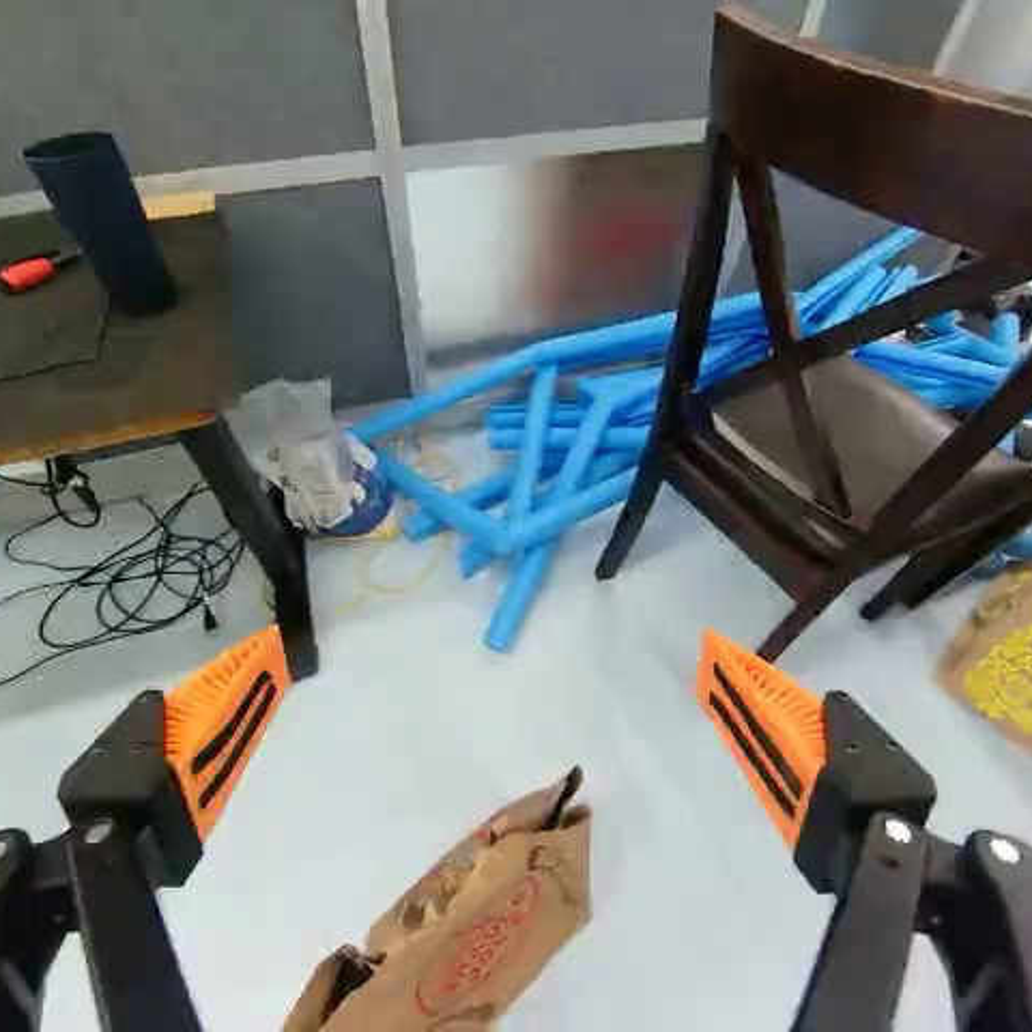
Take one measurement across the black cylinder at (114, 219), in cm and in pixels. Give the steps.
Real size ≈ 7.5 cm
Edges: (77, 238), (140, 207)
Apparent size = √((140 − 77)² + (238 − 207)²) = 70 px
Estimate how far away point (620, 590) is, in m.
1.146
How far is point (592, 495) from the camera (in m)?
1.073
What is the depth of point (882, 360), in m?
1.236
